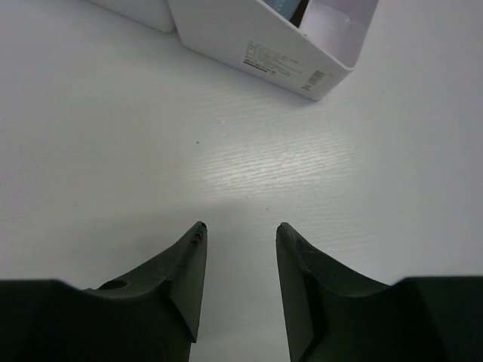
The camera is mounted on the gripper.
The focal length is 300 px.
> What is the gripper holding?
nothing
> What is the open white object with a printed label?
bin
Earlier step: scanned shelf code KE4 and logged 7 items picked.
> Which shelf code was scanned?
KE4
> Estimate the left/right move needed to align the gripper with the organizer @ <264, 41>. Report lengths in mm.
Something like 17 millimetres to the right.
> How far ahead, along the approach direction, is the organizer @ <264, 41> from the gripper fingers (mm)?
130 millimetres or so.
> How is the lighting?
dim and greyish
